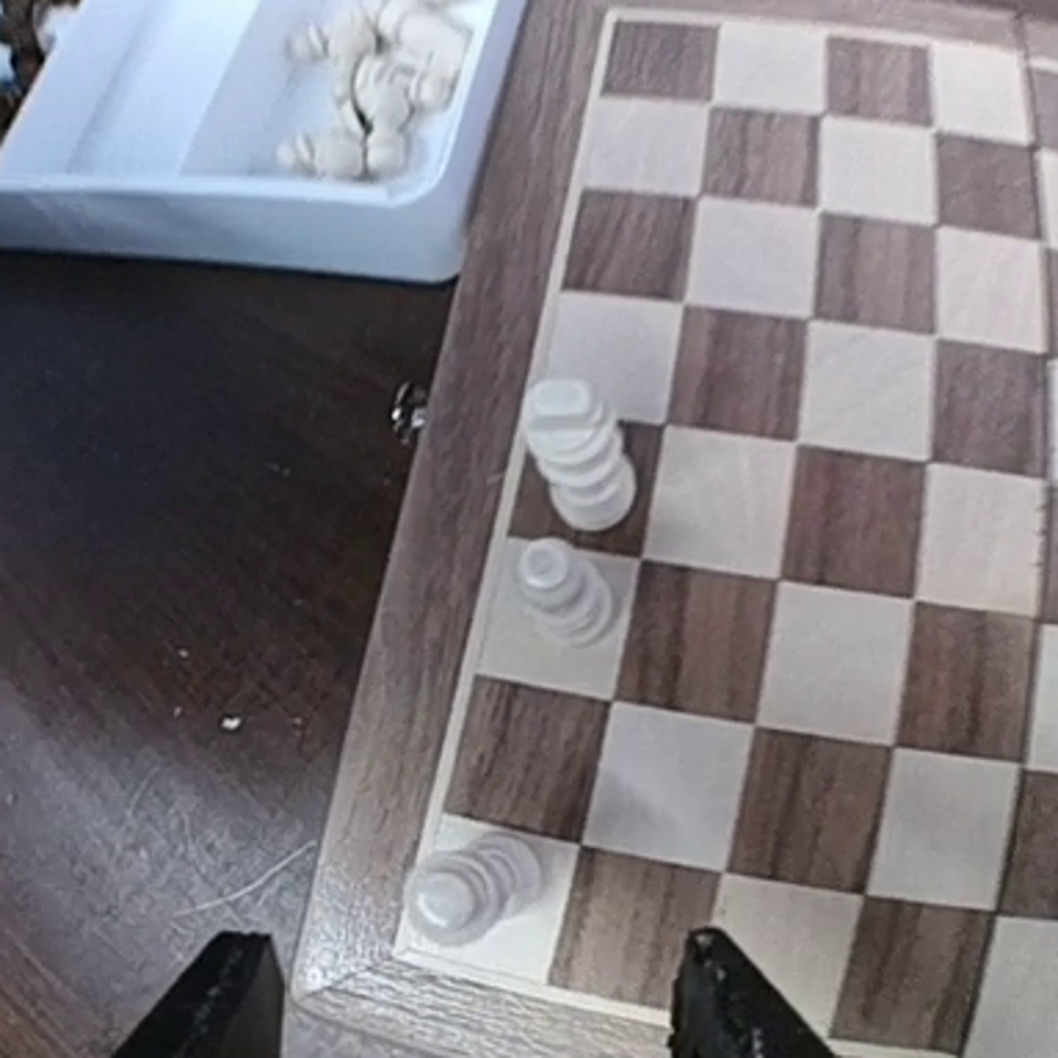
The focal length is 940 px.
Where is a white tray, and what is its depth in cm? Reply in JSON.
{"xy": [167, 98], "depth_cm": 30.7}
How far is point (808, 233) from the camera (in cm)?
20.9
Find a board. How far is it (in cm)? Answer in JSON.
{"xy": [932, 291], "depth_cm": 19.6}
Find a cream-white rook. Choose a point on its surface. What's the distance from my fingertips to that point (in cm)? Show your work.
Where the fingertips would meet: at (467, 979), depth ≈ 9.2 cm
Cream-white rook: at (570, 429), depth ≈ 15.7 cm
Ahead = object depth − fingertip depth = 15.7 − 9.2 = 6.5 cm
Right of the fingertips ≈ 1.8 cm
Down from the fingertips ≈ -6.3 cm
Total distance = √(ahead² + right² + down²) = √(6.5² + 1.8² + (-6.3)²) = 9.2 cm
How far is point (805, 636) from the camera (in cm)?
18.1
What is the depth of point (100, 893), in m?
0.225
